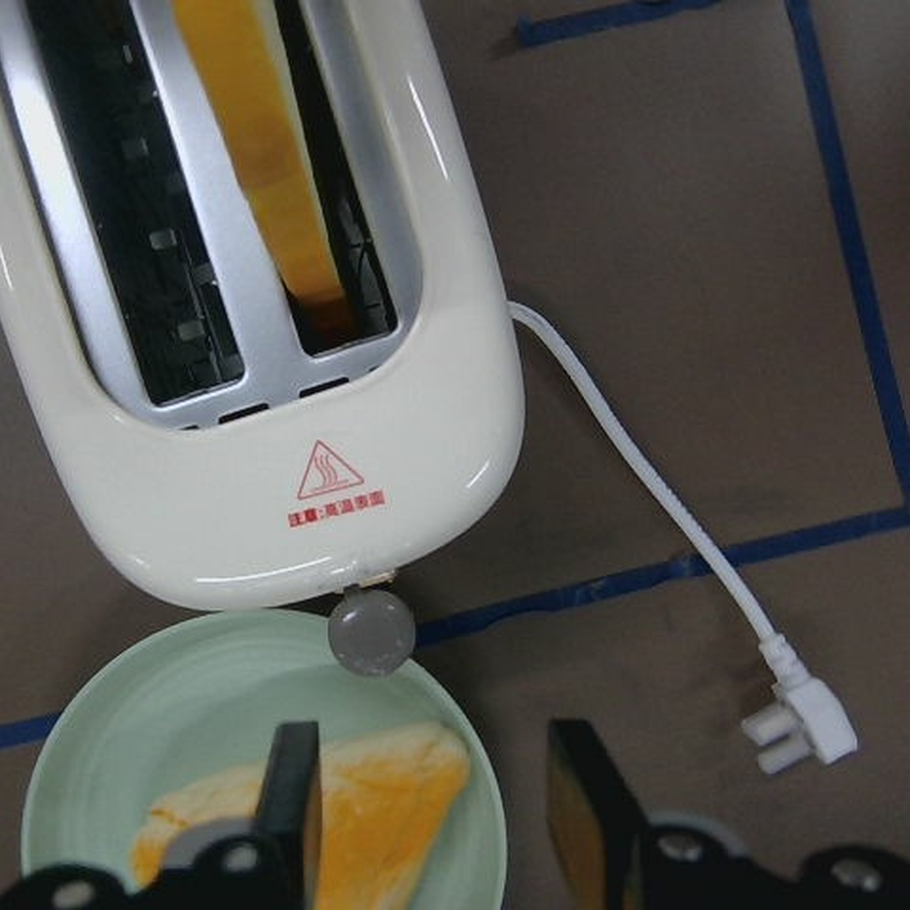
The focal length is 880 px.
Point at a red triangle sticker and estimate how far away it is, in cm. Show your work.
Position in the image: (328, 474)
Edges: (309, 497), (342, 460)
Size in pixels = √((342 - 309)² + (497 - 460)²) = 50 px
Physical size ≈ 1.3 cm
Distance = focal length × physical size / size in pixels = 880 × 1.3 / 50 = 22.9 cm
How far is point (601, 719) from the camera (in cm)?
38.0
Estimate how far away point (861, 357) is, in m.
0.379
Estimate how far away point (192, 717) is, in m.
0.376
